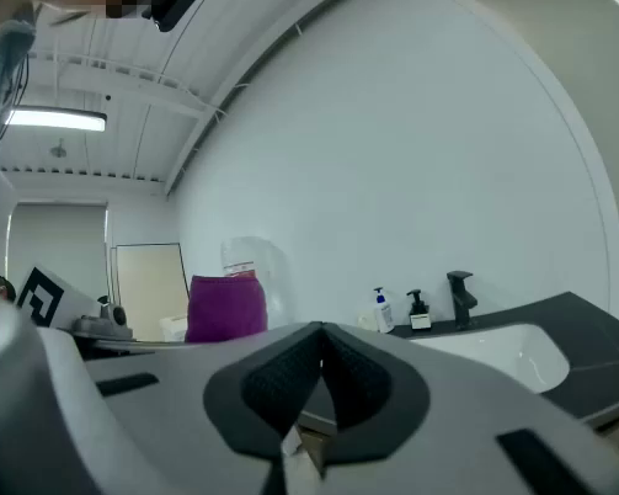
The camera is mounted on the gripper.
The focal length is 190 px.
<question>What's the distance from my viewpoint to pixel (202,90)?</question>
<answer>1.361 meters</answer>
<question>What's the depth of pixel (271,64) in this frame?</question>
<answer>1.089 meters</answer>
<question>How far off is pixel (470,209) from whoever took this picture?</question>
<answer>0.505 meters</answer>
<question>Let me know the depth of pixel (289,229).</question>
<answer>1.045 meters</answer>
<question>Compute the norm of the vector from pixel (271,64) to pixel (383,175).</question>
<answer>1.387 meters</answer>
